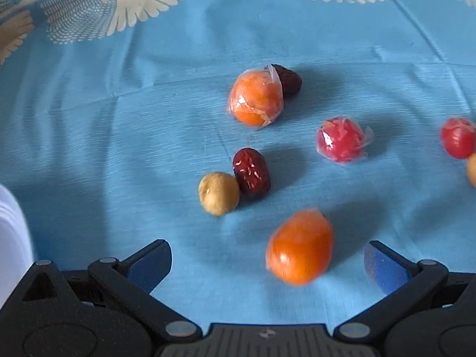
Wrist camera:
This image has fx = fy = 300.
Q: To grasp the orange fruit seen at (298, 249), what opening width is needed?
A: roughly 40 millimetres
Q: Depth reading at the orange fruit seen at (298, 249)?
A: roughly 144 millimetres
